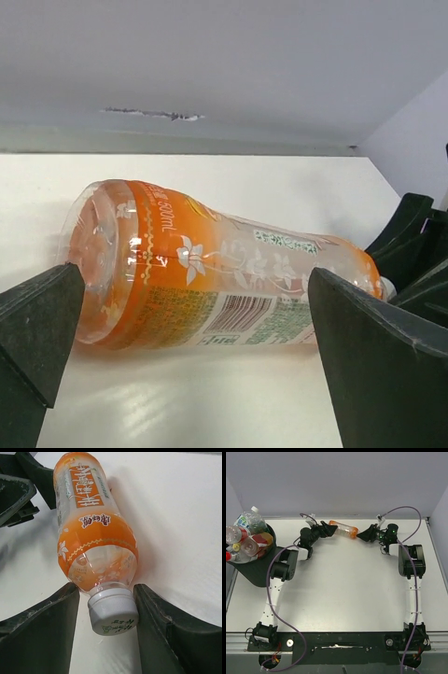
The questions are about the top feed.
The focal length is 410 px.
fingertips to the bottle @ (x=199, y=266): 0.004 meters
